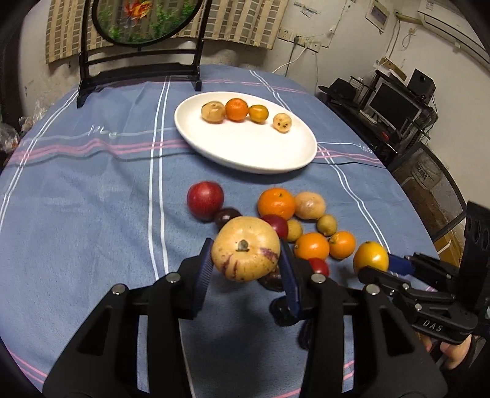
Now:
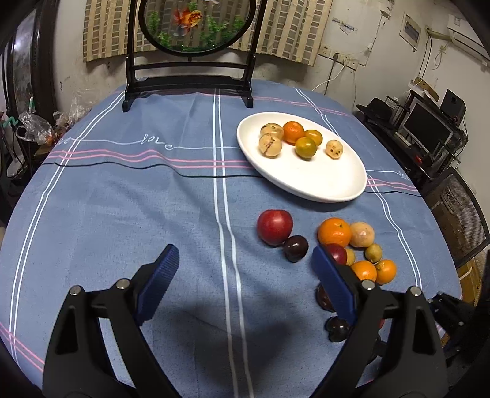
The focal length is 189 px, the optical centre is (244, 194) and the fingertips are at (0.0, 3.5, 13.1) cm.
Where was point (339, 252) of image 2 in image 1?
[278, 222]
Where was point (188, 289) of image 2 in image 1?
[121, 268]
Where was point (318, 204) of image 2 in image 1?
[260, 176]
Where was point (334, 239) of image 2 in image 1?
[274, 210]
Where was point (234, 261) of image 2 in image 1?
[162, 237]
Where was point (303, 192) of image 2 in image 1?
[241, 164]
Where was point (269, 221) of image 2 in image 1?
[197, 194]
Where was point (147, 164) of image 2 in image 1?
[90, 152]
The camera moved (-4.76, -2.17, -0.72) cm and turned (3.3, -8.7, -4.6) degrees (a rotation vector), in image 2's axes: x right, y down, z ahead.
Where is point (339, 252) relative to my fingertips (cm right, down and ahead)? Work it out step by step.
Match in image 1: (278, 222)
Lens distortion: too large to triangulate
Estimated depth ≈ 18.0 cm
Right of the camera ≈ 10.4 cm
Down from the camera ≈ 6.3 cm
From the fingertips = (right, down, depth) - fingertips = (10.4, 6.3, 18.0) - (0.0, 3.5, 13.1) = (10.4, 2.8, 4.9) cm
Between the fingers? no
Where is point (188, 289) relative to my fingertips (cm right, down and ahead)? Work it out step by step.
Match in image 1: (121, 268)
Lens distortion: too large to triangulate
Estimated depth ≈ 16.4 cm
Right of the camera ≈ -5.5 cm
Down from the camera ≈ 9.4 cm
From the fingertips = (right, down, depth) - fingertips = (-5.5, 9.4, 16.4) - (0.0, 3.5, 13.1) = (-5.5, 5.9, 3.3) cm
Between the fingers? no
